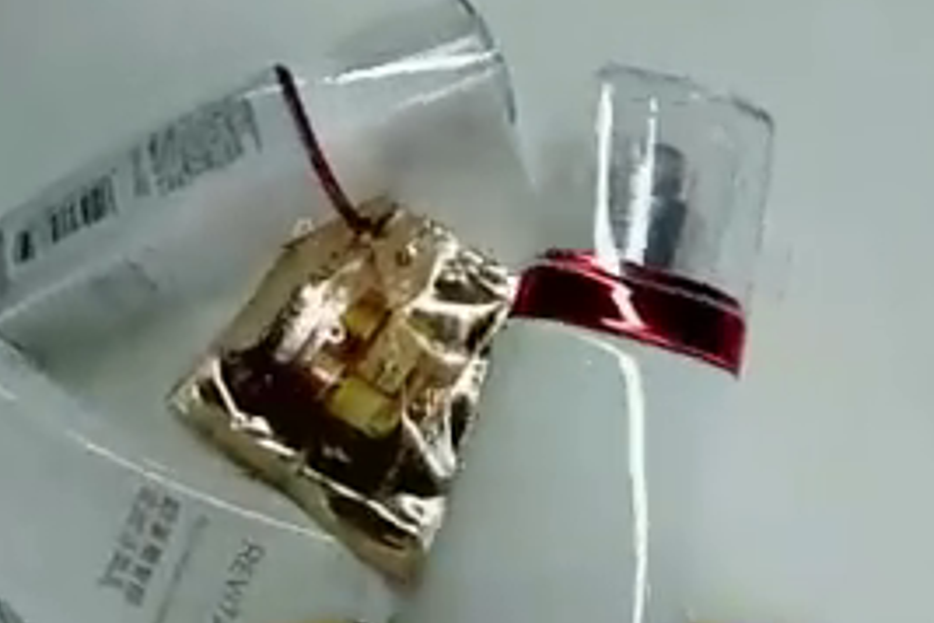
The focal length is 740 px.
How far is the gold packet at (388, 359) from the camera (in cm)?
14.7
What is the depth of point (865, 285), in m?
0.14
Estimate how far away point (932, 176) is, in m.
0.15
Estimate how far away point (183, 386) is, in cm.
14.2
